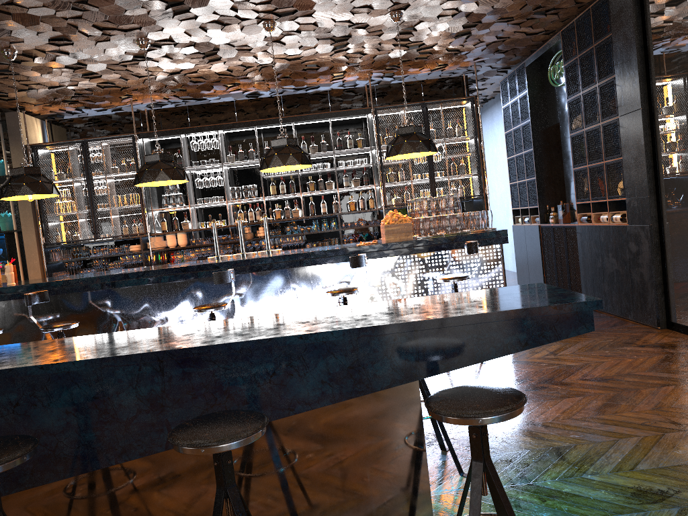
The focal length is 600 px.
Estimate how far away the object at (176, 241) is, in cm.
903.7
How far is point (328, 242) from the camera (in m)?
9.07
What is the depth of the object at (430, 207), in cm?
626.2
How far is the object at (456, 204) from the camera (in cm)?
627.7
